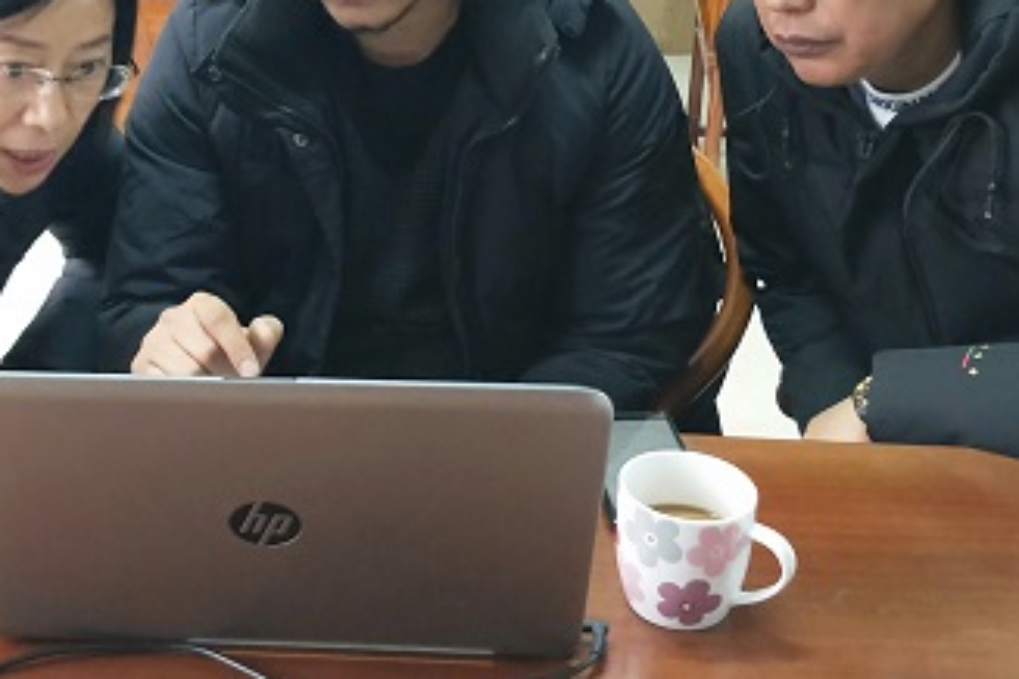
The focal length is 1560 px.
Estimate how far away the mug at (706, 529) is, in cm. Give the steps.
Opposite edges: (615, 554), (796, 554)
Actual size ≈ 11.0 cm
Size in pixels = 796 − 615 = 181 px
Distance from the camera = focal length × actual size / size in pixels = 1560 × 11.0 / 181 = 94.8 cm
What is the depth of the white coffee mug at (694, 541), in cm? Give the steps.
Opposite edges: (614, 553), (796, 553)
Actual size ≈ 11.1 cm
Size in pixels = 796 − 614 = 182 px
Distance from the camera = focal length × actual size / size in pixels = 1560 × 11.1 / 182 = 95.1 cm
